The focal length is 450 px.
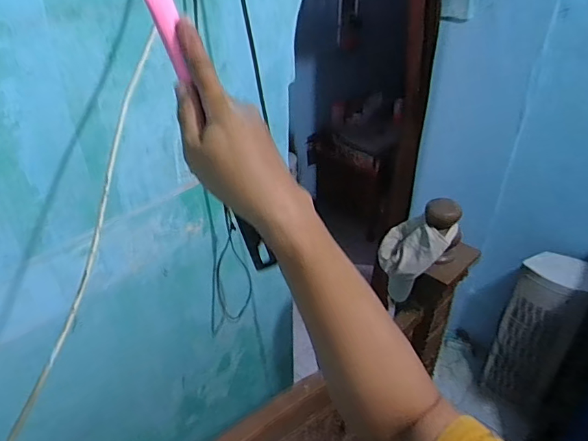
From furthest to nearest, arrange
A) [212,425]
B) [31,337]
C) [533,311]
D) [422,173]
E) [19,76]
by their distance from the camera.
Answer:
[422,173] → [533,311] → [212,425] → [31,337] → [19,76]

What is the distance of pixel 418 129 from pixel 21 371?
184.6 cm

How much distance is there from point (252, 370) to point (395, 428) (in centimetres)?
126.1

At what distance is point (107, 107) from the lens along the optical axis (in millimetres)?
899

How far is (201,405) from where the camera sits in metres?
1.525

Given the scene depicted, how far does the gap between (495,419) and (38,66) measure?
8.141ft

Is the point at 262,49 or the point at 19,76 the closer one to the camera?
the point at 19,76

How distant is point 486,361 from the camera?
7.367 feet

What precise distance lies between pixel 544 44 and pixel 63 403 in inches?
77.81

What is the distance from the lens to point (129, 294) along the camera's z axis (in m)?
1.134

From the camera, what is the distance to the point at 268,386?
162.5cm

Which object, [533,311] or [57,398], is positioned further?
[533,311]

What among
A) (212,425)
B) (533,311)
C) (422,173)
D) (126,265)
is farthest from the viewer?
(422,173)

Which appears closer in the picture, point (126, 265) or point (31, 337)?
point (31, 337)

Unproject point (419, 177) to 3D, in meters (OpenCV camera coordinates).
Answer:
(0.641, -0.223, 2.323)

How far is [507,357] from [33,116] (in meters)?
2.160

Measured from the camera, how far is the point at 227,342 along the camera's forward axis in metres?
1.488

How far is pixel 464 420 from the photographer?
0.391 m

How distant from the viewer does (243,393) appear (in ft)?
5.285

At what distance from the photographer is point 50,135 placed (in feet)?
2.745

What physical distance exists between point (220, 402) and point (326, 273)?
1379 mm

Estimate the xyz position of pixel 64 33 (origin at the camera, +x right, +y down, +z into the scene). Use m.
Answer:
(-0.401, -0.326, 0.791)

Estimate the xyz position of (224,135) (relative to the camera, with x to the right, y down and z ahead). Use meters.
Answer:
(-0.053, -0.065, 0.343)
